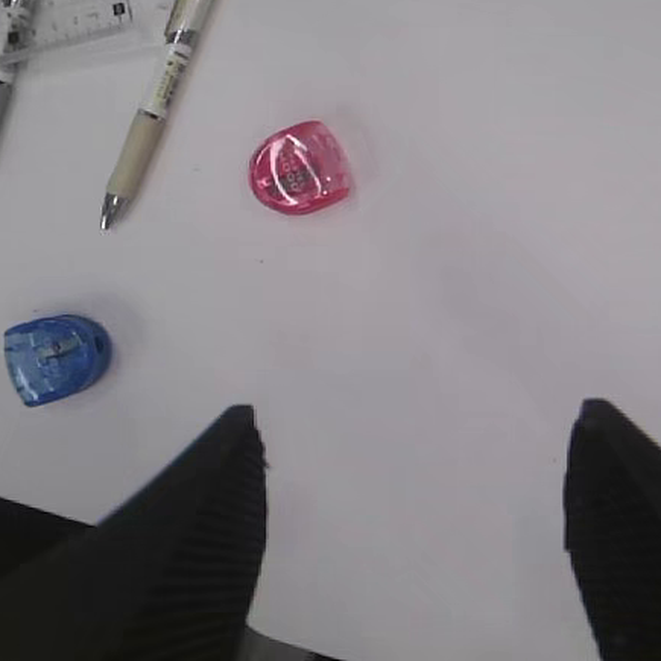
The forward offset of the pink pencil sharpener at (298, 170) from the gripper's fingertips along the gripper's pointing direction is 211mm.
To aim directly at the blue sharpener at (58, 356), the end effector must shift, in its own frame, down.
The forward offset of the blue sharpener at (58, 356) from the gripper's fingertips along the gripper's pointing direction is 182mm.
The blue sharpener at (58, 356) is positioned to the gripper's left.
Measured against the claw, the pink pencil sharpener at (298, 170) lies left.
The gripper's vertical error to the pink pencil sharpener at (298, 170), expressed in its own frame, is 22mm down.
